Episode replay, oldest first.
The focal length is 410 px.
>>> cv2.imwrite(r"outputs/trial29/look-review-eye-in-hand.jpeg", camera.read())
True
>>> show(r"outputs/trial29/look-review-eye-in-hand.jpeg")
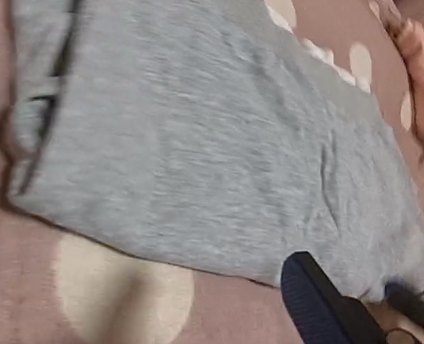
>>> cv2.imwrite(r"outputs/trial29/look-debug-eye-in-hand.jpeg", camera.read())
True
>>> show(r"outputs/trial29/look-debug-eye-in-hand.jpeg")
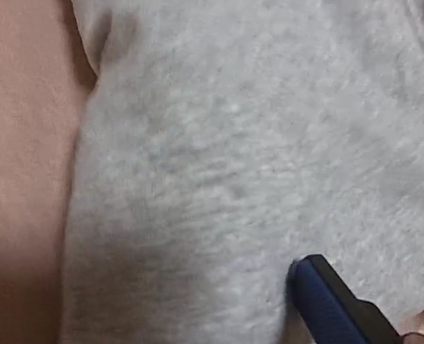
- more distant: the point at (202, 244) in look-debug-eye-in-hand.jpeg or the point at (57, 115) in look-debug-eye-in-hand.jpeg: the point at (57, 115) in look-debug-eye-in-hand.jpeg
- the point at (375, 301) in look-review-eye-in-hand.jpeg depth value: 33.3 centimetres
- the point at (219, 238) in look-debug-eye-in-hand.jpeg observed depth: 10.3 centimetres
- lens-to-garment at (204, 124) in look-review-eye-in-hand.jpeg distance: 21.7 centimetres
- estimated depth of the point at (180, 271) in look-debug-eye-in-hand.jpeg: 10.0 centimetres
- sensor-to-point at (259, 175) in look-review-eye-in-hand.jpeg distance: 24.4 centimetres
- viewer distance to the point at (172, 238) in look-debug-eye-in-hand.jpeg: 10.3 centimetres
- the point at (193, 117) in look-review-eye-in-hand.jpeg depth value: 21.2 centimetres
